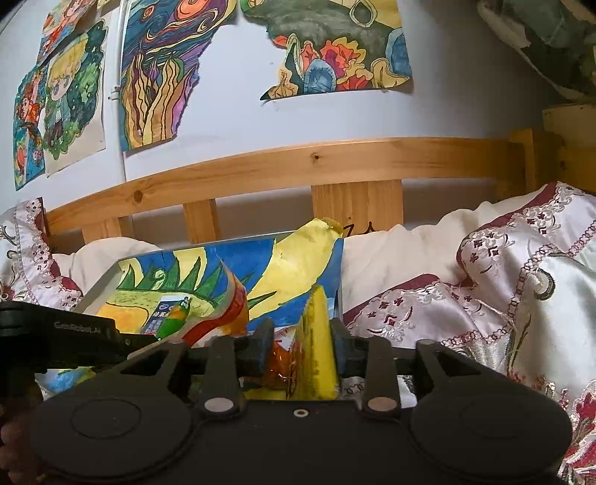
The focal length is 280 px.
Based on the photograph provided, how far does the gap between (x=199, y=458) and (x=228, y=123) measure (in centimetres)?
45.4

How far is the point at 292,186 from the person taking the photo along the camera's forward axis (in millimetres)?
353

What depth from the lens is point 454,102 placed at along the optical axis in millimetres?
344

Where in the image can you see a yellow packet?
(316, 347)

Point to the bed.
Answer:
(484, 299)

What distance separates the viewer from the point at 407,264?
0.25 metres

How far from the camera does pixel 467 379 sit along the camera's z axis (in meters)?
0.06

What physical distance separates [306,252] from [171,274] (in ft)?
0.64

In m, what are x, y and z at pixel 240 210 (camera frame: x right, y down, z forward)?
(-0.086, -0.066, 0.384)

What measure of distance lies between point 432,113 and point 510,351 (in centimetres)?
36.5

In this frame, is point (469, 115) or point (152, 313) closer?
point (152, 313)

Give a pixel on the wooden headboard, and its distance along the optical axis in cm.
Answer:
(298, 164), 34.3 cm

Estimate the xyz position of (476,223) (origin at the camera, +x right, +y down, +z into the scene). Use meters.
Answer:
(0.164, -0.032, 0.222)

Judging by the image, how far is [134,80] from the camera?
0.38m

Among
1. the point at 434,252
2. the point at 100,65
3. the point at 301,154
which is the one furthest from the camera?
the point at 100,65

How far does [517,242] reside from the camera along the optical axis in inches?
6.33

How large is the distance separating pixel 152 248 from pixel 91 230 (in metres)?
0.17

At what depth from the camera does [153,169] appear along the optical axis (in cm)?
43.8

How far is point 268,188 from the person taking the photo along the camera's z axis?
0.36 metres

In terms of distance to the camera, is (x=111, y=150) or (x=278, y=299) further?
(x=111, y=150)
